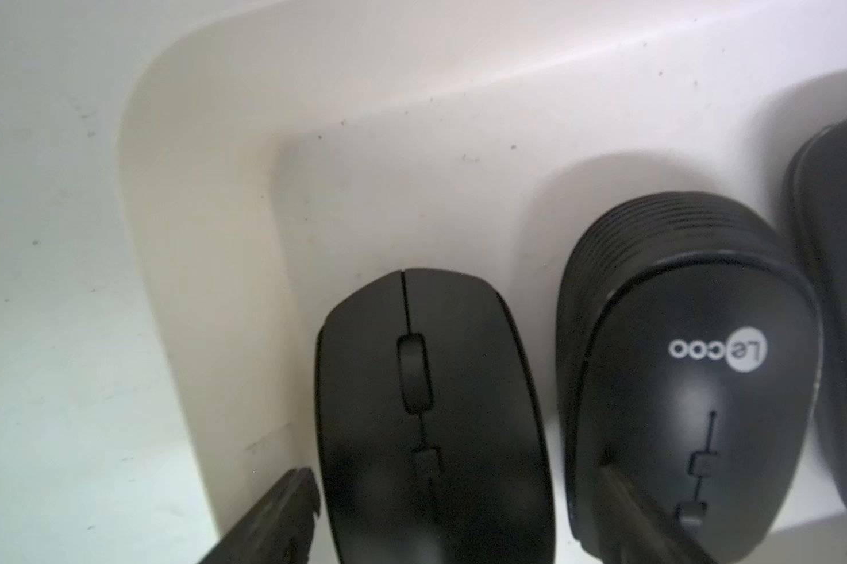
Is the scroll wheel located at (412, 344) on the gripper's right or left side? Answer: left
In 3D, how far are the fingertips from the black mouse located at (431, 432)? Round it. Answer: 2 cm
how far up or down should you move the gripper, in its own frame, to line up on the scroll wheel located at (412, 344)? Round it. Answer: 3 cm up
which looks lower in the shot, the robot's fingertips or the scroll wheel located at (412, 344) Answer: the robot's fingertips
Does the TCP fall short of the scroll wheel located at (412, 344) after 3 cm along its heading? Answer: no
